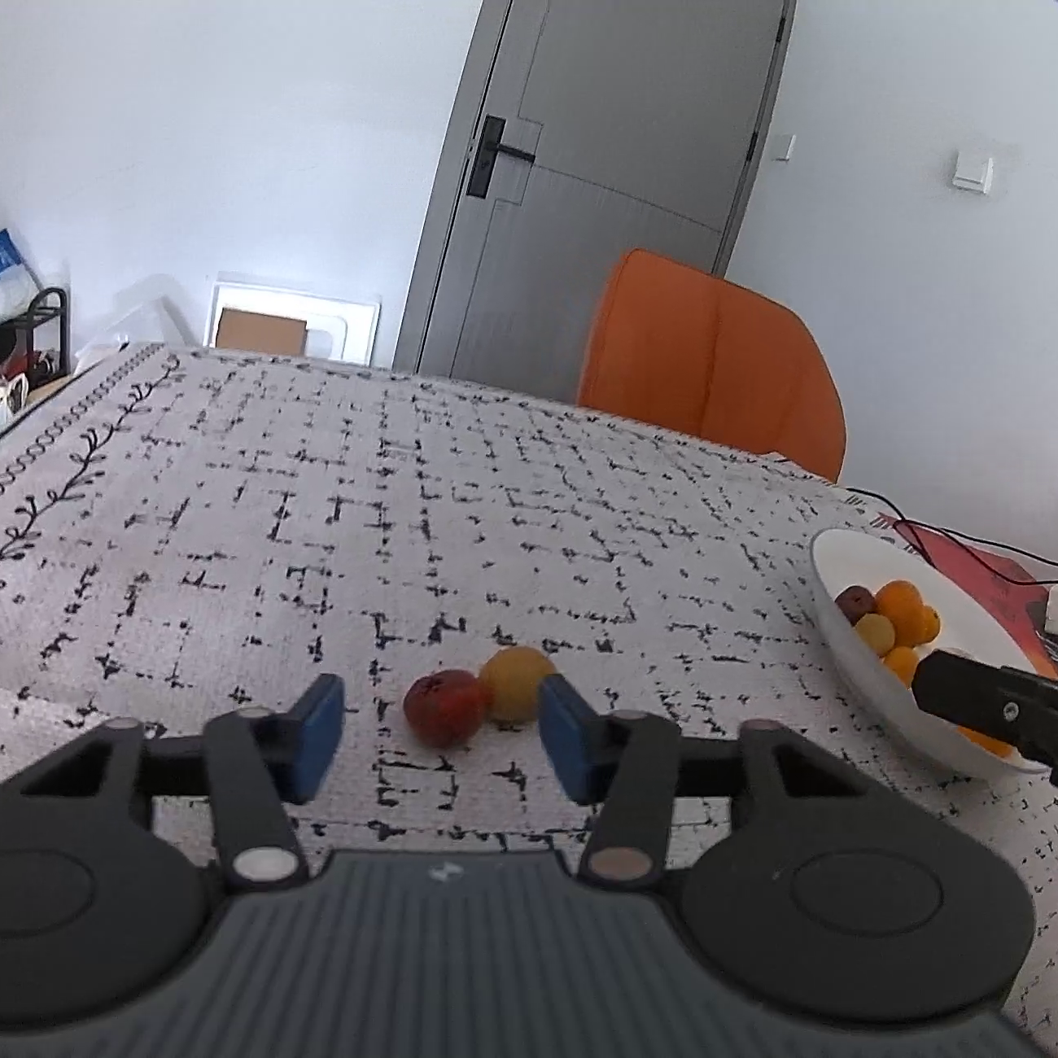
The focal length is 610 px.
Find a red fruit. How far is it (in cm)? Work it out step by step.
Position in the image: (444, 706)
Edges: (415, 738), (477, 676)
Apparent size = sqrt((477 - 415)^2 + (738 - 676)^2) = 88 px
Real size ≈ 2.7 cm
Depth = focal length * real size / apparent size = 610 * 2.7 / 88 = 18.7 cm
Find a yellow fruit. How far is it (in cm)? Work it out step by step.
Position in the image: (516, 682)
Edges: (493, 720), (530, 647)
Apparent size = sqrt((530 - 493)^2 + (720 - 647)^2) = 82 px
Real size ≈ 2.7 cm
Depth = focal length * real size / apparent size = 610 * 2.7 / 82 = 20.1 cm
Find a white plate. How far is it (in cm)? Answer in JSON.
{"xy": [858, 652], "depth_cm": 22.2}
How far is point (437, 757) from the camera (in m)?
0.18
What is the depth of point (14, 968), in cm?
3.5
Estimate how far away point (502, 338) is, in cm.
162.3
